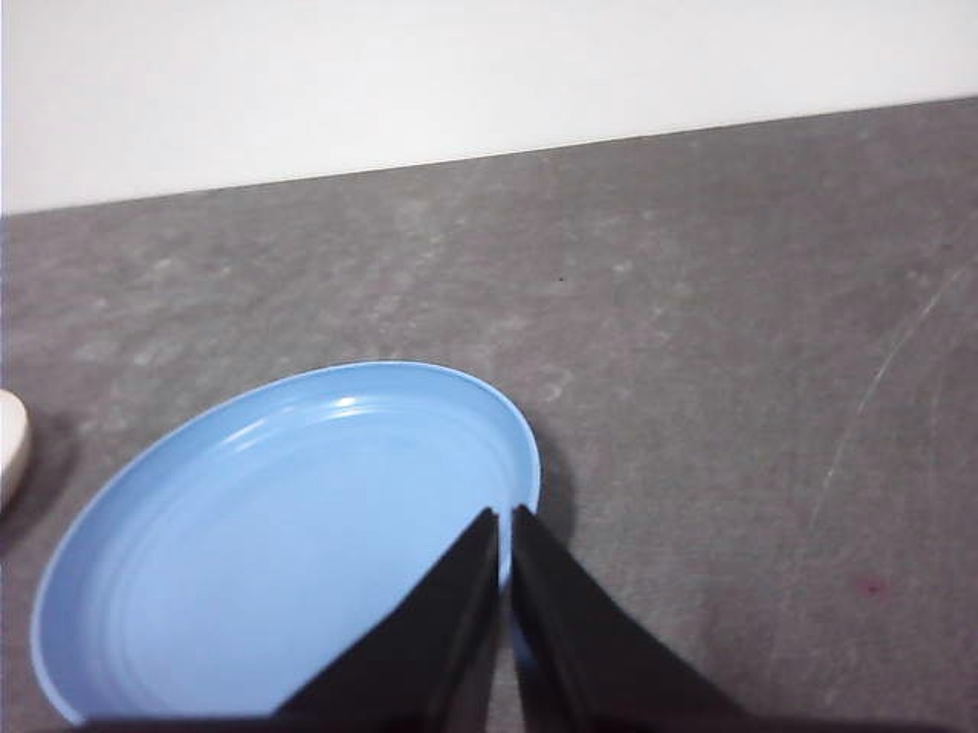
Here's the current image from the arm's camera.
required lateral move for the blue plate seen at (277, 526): left
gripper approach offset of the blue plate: 156 mm
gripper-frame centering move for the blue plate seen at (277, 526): left 100 mm / down 105 mm
